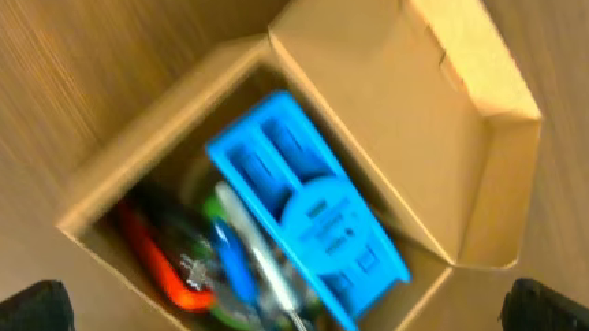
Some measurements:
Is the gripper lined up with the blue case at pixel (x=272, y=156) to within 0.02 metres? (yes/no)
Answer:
No
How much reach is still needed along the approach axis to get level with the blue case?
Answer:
0.134 metres more.
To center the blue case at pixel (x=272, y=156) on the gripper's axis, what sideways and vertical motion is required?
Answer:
Shift 0.011 metres to the left and 0.035 metres down.
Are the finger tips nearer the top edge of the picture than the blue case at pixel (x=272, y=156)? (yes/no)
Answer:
No.
